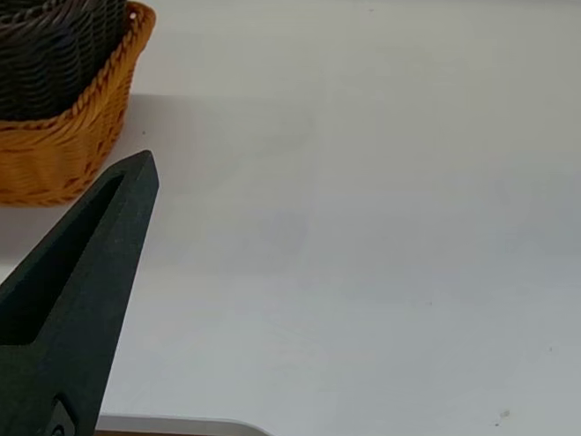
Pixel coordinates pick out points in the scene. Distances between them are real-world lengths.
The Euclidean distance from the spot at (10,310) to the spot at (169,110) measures 41 centimeters.
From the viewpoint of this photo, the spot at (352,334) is 30 centimeters away.
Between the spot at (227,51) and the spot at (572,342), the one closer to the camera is the spot at (572,342).
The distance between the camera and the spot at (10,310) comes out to 9 centimeters.
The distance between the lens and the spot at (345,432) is 26 centimeters.
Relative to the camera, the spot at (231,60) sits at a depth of 55 centimeters.
